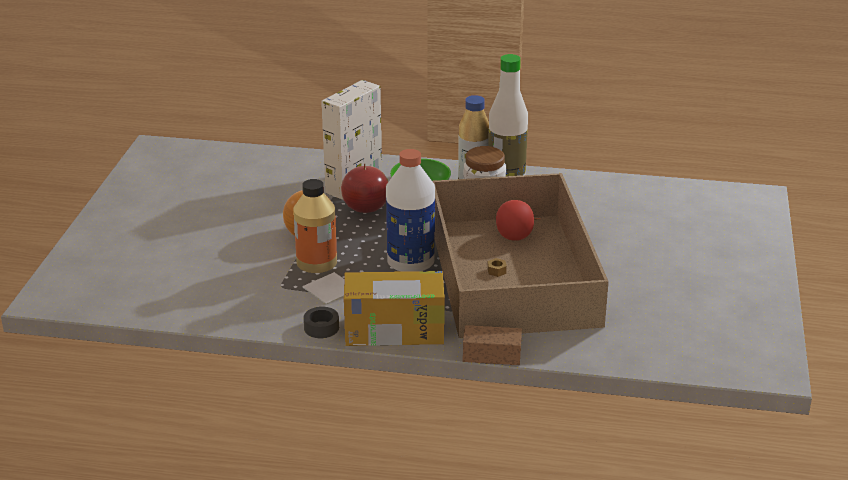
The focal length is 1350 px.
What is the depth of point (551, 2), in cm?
526.6
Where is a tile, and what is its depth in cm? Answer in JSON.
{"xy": [327, 288], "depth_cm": 191.3}
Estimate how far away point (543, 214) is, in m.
2.079
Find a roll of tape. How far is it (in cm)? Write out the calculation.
Pixel: (321, 327)
Opposite edges: (304, 322), (338, 322)
Apparent span = 338 − 304 = 34 px
Physical span ≈ 4.6 cm
Distance from the camera = focal length × physical span ÷ apparent span = 1350 × 4.6 ÷ 34 = 182.6 cm
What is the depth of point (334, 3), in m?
5.259
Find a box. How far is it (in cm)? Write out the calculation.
Pixel: (394, 308)
Opposite edges: (344, 309), (443, 307)
Apparent span = √((443 − 344)² + (309 − 307)²) = 99 px
Physical span ≈ 13.0 cm
Distance from the camera = focal length × physical span ÷ apparent span = 1350 × 13.0 ÷ 99 = 177.3 cm
